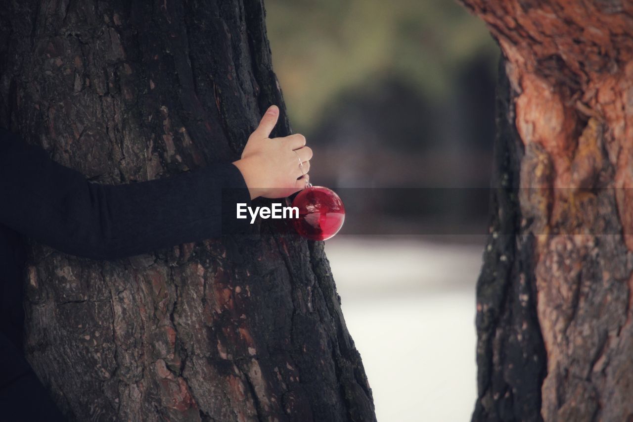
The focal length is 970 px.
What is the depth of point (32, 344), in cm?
128.5
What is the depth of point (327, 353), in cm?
130.5
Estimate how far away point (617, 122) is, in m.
1.047
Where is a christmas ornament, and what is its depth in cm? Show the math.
Pixel: (318, 211)
Edges: (297, 154), (326, 239)
Apparent span = √((326 − 297)² + (239 − 154)²) = 90 px
Physical span ≈ 11.5 cm
Depth = focal length × physical span ÷ apparent span = 970 × 11.5 ÷ 90 = 123.9 cm
